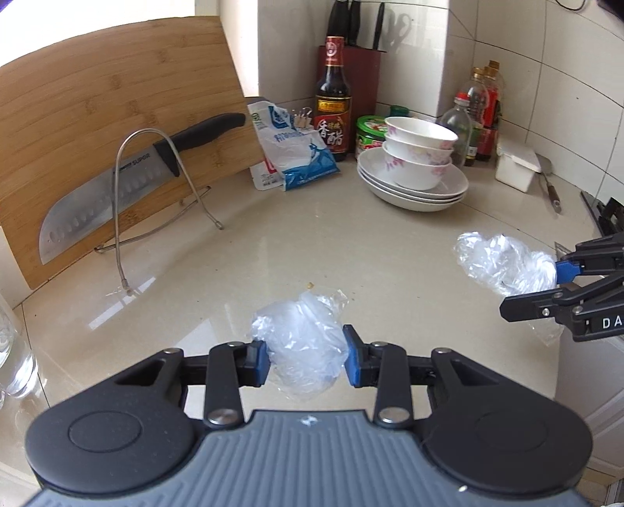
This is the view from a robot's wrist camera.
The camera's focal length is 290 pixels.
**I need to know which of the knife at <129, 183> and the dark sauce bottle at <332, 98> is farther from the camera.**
The dark sauce bottle

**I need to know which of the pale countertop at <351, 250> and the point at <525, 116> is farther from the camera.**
The point at <525, 116>

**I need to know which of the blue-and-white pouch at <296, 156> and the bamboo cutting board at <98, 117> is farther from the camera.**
The blue-and-white pouch

